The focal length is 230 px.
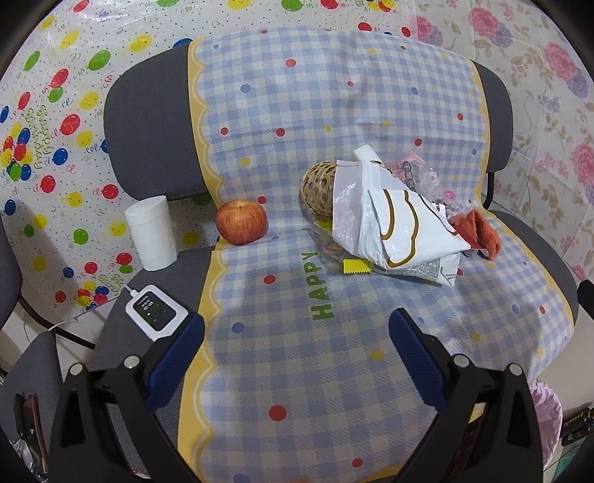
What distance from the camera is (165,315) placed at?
0.24 meters

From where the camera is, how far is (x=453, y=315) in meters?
0.20

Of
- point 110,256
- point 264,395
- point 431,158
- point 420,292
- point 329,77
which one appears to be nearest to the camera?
point 264,395

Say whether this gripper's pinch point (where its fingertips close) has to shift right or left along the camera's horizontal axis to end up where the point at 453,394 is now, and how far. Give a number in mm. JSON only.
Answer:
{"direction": "right", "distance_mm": 48}

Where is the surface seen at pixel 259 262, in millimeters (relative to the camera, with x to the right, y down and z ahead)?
(-53, 17, 323)

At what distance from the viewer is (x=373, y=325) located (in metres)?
0.22

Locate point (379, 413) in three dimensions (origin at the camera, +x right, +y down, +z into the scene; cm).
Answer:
(7.1, 13.9, 15.1)

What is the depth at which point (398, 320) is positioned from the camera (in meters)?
0.10

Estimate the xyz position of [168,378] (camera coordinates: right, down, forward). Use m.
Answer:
(-0.048, 0.048, 0.066)

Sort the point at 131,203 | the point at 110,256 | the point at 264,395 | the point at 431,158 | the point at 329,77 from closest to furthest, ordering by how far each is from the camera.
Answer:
the point at 264,395, the point at 329,77, the point at 431,158, the point at 131,203, the point at 110,256

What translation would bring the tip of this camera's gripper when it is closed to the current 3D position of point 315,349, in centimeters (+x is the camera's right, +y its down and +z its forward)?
(1.9, 6.2, 8.0)

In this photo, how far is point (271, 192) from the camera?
0.37 metres

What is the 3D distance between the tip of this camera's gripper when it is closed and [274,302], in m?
0.14

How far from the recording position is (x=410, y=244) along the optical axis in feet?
0.60

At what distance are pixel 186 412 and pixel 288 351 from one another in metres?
0.12

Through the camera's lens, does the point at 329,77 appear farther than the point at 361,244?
Yes

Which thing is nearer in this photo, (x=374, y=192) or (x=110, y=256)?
(x=374, y=192)

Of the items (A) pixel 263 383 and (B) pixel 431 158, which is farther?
(B) pixel 431 158

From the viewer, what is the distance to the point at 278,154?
1.054 feet

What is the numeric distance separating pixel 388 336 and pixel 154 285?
0.30m

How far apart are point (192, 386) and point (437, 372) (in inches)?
8.65

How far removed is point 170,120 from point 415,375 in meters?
0.40

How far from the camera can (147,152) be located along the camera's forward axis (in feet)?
0.94

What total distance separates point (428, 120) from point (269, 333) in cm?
42.9

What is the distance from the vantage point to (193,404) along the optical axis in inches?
6.68

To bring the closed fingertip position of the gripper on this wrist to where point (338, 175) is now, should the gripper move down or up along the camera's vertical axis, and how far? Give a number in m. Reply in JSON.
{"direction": "up", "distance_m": 0.110}

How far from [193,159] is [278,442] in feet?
1.22
